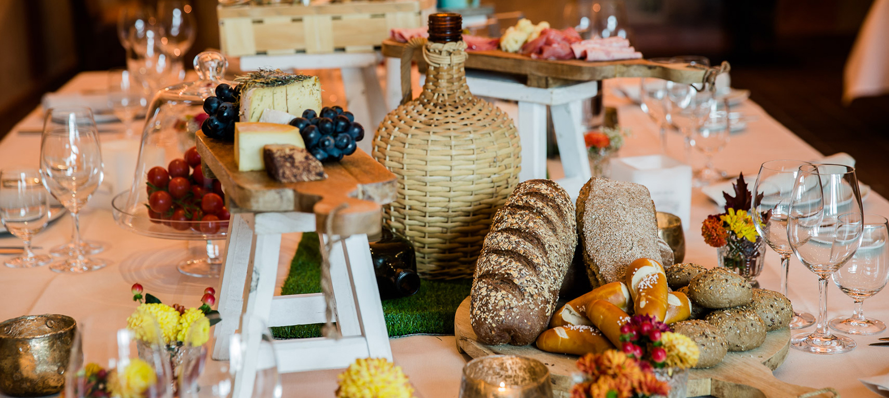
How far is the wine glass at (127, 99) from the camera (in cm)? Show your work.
Opposite edges: (110, 71), (132, 136)
Physical size ~ 21.5 cm
Size in the image = sqrt((132 - 110)**2 + (136 - 71)**2) = 69 px
Focal length ~ 760 px
Depth = focal length * physical size / size in the image = 760 * 21.5 / 69 = 236.8 cm
